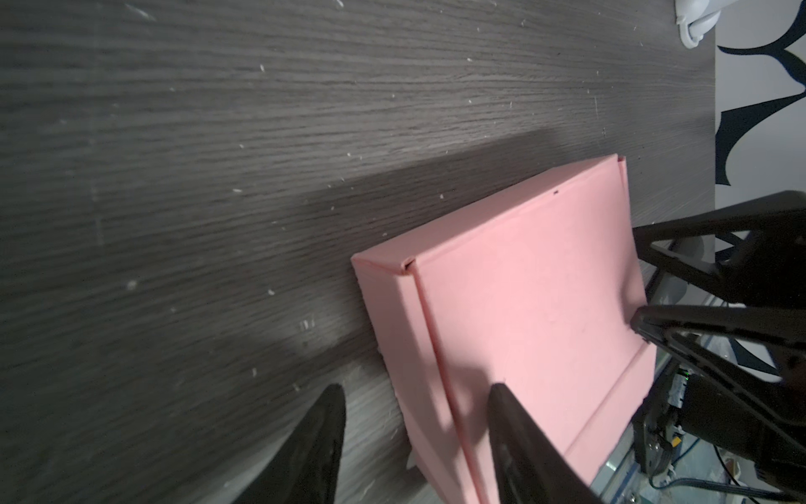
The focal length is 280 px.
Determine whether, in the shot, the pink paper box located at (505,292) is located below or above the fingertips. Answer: The pink paper box located at (505,292) appears above the fingertips in the shot.
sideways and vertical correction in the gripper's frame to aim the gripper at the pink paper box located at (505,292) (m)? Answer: It's 0.034 metres right and 0.025 metres up.
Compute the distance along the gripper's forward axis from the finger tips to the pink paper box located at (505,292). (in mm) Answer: The pink paper box located at (505,292): 22 millimetres.
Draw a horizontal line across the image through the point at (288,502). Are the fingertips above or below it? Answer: In the image, the fingertips are above the point at (288,502).
